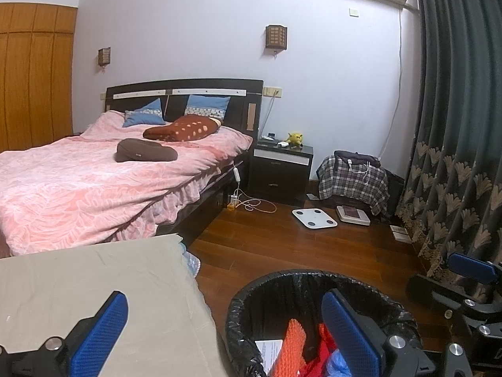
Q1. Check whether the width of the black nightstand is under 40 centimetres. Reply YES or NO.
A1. NO

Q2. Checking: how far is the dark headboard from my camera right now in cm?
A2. Seen from the camera, the dark headboard lies at a depth of 199 centimetres.

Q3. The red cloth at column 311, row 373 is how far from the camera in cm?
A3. Relative to the camera, the red cloth at column 311, row 373 sits at a depth of 38 centimetres.

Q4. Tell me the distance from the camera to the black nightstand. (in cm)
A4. The black nightstand appears at a camera distance of 188 centimetres.

